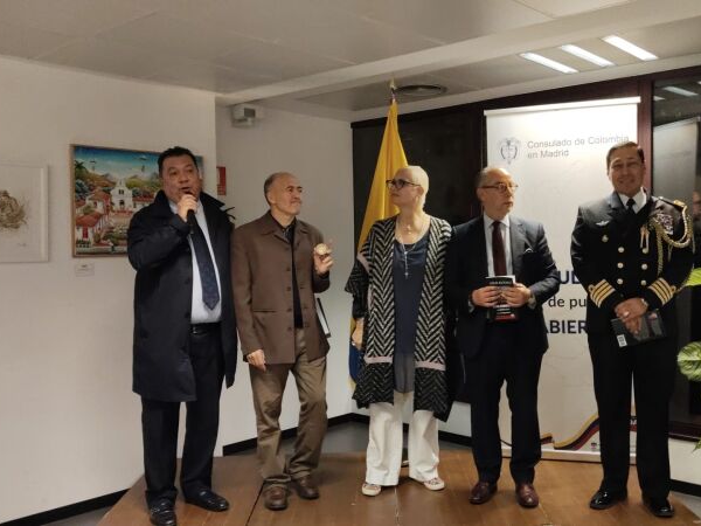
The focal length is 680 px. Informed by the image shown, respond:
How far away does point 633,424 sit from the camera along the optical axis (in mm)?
4068

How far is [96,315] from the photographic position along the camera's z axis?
4083 mm

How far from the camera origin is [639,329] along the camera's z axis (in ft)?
9.88

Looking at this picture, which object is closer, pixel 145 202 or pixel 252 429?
pixel 145 202

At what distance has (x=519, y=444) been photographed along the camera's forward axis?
3.26m

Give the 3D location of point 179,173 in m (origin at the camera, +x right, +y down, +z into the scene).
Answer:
(-0.80, -0.42, 3.17)

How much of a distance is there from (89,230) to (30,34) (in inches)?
47.1

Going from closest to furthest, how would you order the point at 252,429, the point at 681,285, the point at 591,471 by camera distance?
the point at 681,285 < the point at 591,471 < the point at 252,429

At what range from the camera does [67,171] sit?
3933mm

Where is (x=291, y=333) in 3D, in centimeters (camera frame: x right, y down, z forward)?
(-29, 34, 330)

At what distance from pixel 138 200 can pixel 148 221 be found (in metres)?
1.18

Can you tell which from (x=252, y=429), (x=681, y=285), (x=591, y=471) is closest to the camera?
(x=681, y=285)

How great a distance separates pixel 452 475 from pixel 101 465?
6.93 feet

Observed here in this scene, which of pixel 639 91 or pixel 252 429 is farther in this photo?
pixel 252 429

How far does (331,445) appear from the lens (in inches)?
210

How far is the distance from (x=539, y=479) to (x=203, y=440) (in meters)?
1.83

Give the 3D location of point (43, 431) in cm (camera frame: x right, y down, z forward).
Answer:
(-175, 97, 385)

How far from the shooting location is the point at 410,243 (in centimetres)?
337

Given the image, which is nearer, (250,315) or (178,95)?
(250,315)

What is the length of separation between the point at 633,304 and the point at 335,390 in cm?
335

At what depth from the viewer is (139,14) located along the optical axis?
2995 mm

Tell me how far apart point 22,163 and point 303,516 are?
2.43 metres

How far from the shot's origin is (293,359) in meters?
3.29
